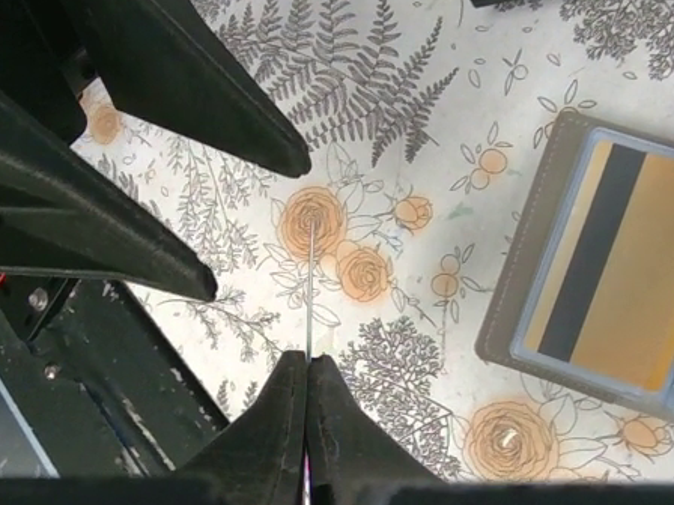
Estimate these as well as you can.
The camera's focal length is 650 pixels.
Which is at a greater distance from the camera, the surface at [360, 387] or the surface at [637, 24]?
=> surface at [360, 387]
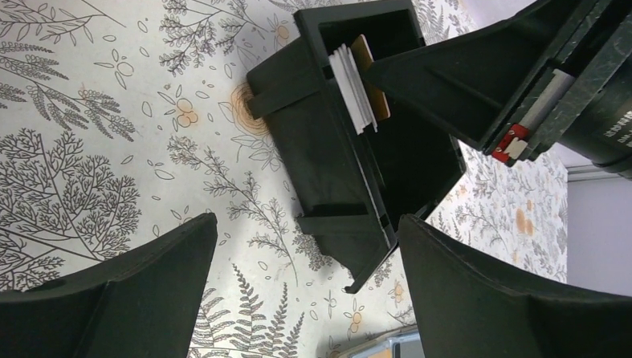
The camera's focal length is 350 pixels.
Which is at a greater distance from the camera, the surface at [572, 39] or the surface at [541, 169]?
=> surface at [541, 169]
